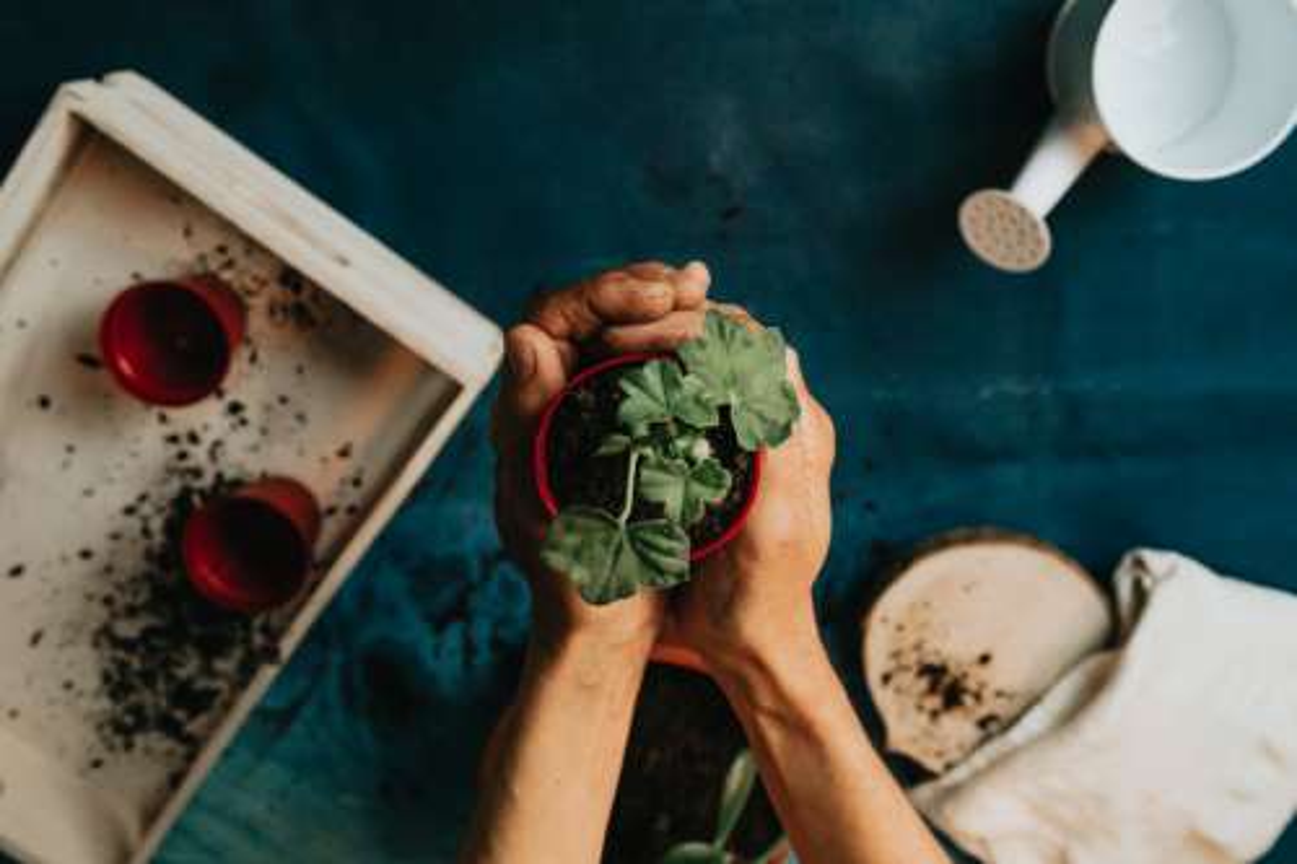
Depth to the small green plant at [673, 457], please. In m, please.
0.803 metres
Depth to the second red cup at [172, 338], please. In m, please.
1.111 metres
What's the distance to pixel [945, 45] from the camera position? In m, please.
1.167 metres
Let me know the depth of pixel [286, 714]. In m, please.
1.195 metres
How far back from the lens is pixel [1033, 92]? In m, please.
1.169 metres
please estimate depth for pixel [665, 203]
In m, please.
1.184 metres
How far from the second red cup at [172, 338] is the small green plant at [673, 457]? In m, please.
0.431 metres
